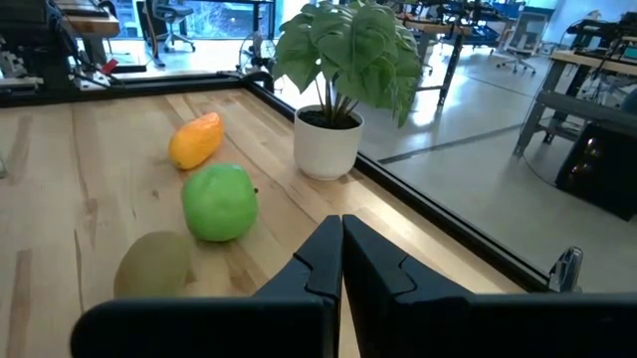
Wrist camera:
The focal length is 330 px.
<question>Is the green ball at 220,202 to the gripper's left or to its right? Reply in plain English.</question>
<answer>Easy: left.</answer>
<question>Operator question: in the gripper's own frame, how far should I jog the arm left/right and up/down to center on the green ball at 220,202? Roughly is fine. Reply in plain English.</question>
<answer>Shift 10 cm to the left and 7 cm down.</answer>
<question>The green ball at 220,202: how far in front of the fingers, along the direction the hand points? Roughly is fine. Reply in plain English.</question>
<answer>About 17 cm, forward only.</answer>
